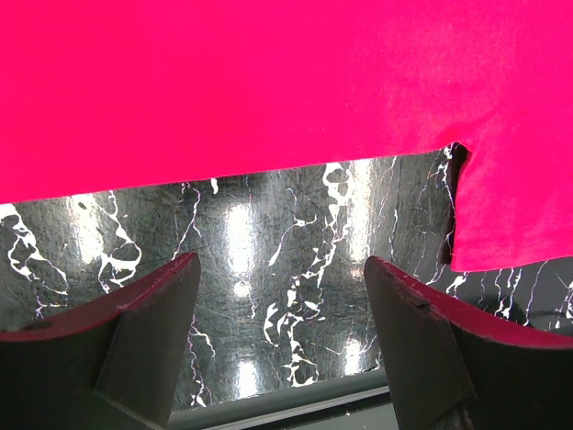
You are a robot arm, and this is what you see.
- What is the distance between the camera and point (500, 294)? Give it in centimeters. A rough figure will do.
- Approximately 35 centimeters.
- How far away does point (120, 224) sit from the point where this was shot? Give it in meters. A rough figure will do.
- Approximately 0.23 meters.
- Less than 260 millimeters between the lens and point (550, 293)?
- No.
